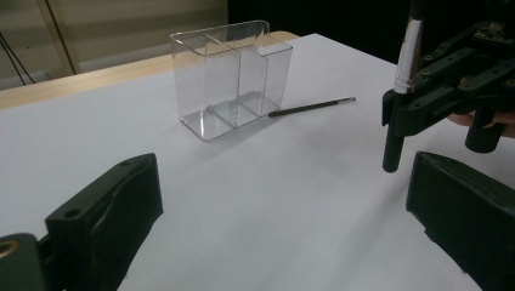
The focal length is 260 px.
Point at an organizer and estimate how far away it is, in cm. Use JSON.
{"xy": [231, 61], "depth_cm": 24.9}
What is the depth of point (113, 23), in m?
1.26
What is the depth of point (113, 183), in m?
0.07
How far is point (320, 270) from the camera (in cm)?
19.6
